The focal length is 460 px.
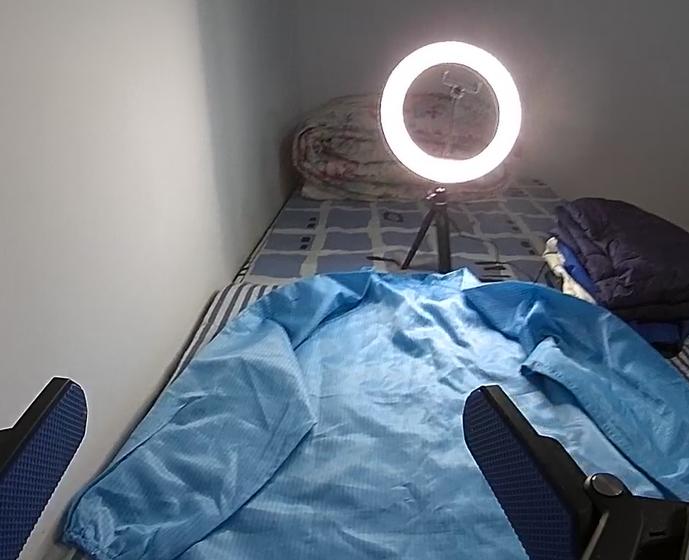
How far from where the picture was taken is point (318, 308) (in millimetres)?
760

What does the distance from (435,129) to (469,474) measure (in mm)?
593

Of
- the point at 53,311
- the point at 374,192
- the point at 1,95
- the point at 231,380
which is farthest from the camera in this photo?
the point at 374,192

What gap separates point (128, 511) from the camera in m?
0.405

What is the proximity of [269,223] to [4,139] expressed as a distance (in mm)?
983

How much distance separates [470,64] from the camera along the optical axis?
0.704m

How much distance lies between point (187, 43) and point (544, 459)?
0.793 metres

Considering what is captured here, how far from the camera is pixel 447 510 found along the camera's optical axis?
42.1cm

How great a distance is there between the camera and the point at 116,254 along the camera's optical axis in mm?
511

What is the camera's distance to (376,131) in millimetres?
1374

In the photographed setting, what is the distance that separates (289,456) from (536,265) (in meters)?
0.778

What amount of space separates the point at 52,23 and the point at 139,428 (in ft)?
1.586

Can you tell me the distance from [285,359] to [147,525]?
1.044 feet

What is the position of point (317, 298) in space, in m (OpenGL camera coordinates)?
(-0.046, -0.030, -0.772)

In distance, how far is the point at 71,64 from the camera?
1.232 feet

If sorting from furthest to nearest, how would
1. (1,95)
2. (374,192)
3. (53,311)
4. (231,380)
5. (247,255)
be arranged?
(374,192)
(247,255)
(231,380)
(53,311)
(1,95)

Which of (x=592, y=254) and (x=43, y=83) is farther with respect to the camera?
(x=592, y=254)

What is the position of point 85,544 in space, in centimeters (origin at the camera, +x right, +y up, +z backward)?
(-24.9, -27.8, -35.3)

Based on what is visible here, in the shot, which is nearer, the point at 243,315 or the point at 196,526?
the point at 196,526

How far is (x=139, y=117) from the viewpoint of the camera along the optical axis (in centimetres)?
53.6

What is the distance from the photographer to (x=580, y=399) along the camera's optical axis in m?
0.553

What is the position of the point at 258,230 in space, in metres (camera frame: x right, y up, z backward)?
(-0.223, 0.129, -1.175)

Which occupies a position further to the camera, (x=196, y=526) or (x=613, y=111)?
(x=613, y=111)
